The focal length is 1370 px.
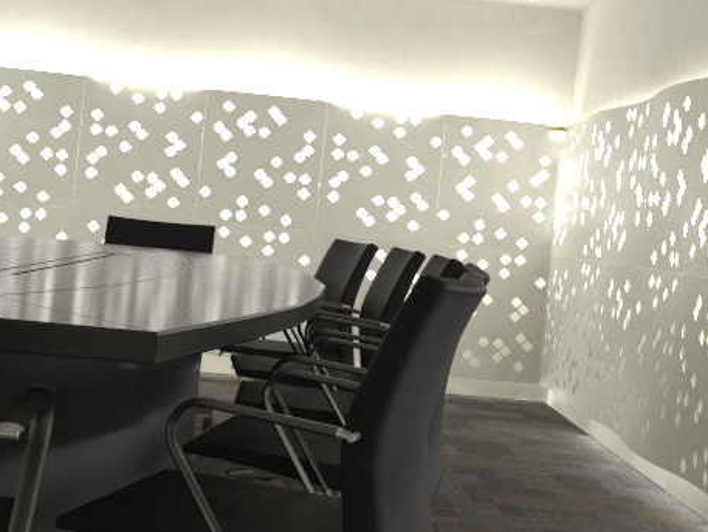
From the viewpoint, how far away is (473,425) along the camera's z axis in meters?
5.94

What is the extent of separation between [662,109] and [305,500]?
3162 millimetres

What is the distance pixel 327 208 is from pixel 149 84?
3.51 ft

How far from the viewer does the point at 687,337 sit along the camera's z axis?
173 inches

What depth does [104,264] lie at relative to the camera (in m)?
3.38

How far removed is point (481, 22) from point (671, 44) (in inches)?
75.7

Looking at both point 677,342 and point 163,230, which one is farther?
point 163,230

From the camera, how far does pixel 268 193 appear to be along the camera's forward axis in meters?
6.84

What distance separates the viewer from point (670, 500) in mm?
4582

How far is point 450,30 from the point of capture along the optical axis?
6.98 m

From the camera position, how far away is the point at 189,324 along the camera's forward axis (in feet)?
6.11

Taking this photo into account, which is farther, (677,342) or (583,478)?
(583,478)

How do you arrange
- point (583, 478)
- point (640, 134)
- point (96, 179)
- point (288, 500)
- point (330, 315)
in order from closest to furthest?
point (288, 500), point (330, 315), point (583, 478), point (640, 134), point (96, 179)

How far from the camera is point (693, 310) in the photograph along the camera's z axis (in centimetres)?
433

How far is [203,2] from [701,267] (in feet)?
11.5

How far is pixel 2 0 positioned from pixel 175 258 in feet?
10.4

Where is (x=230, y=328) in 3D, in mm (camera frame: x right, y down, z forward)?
(-181, 90, 2031)

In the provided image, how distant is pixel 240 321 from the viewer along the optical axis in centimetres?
209

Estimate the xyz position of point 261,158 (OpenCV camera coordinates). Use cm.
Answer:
(-46, -53, 682)

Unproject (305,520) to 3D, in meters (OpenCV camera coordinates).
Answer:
(-0.07, 0.36, 1.99)

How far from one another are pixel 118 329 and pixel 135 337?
0.08 ft

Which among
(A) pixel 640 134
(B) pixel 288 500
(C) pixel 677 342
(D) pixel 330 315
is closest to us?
(B) pixel 288 500

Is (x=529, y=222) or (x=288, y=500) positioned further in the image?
(x=529, y=222)
